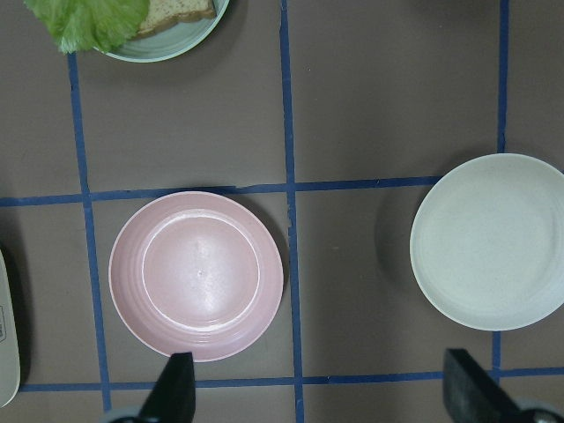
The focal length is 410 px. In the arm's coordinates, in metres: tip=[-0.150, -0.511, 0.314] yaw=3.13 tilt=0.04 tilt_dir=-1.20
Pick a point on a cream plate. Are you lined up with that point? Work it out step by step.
Cream plate: pixel (488, 242)
Where the gripper would land: (300, 239)
Gap right in the picture: about 0.218 m
Gap up in the picture: about -0.006 m
Picture right, in the arm's axes = (cos(yaw), sin(yaw)) = (cos(3.13), sin(3.13)) = (-1.000, 0.012)
Picture up, in the arm's axes = (-sin(yaw), cos(yaw)) = (-0.012, -1.000)
Move = gap right * picture right + gap up * picture up = 0.218 * (-1.000, 0.012) + (-0.006) * (-0.012, -1.000) = (-0.218, 0.009) m
Target = tip + move = (-0.150, -0.511) + (-0.218, 0.009) = (-0.368, -0.502) m
Distance to move = sqrt((-0.218)^2 + 0.009^2) = 0.218 m
Lined up (within 0.02 m)? 0.218 >= 0.02, so no
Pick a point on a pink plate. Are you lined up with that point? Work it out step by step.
Pink plate: pixel (196, 275)
Where the gripper would land: (300, 239)
Gap right in the picture: about -0.128 m
Gap up in the picture: about -0.041 m
Picture right, in the arm's axes = (cos(yaw), sin(yaw)) = (cos(3.13), sin(3.13)) = (-1.000, 0.012)
Picture up, in the arm's axes = (-sin(yaw), cos(yaw)) = (-0.012, -1.000)
Move = gap right * picture right + gap up * picture up = -0.128 * (-1.000, 0.012) + (-0.041) * (-0.012, -1.000) = (0.128, 0.039) m
Target = tip + move = (-0.150, -0.511) + (0.128, 0.039) = (-0.022, -0.472) m
Distance to move = sqrt(0.128^2 + 0.039^2) = 0.134 m
Lined up (within 0.02 m)? 0.134 >= 0.02, so no
